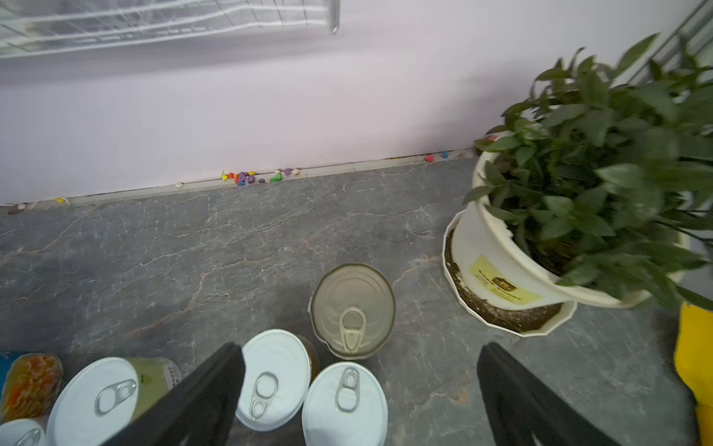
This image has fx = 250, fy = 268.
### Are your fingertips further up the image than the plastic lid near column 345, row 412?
yes

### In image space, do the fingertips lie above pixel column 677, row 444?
yes

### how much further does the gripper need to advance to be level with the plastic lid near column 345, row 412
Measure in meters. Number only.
0.061

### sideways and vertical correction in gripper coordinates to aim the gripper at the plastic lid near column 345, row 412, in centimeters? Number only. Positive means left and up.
[1.2, -15.2]

